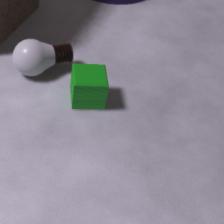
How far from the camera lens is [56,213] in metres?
0.193

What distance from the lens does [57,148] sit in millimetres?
225

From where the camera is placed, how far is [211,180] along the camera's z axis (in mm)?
227

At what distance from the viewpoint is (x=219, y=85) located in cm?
29.6

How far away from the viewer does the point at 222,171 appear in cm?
23.4

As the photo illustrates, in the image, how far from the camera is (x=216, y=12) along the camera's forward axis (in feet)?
1.244

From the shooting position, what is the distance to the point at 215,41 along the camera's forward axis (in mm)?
340

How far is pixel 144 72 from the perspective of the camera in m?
0.293

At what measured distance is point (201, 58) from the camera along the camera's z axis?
31.8cm
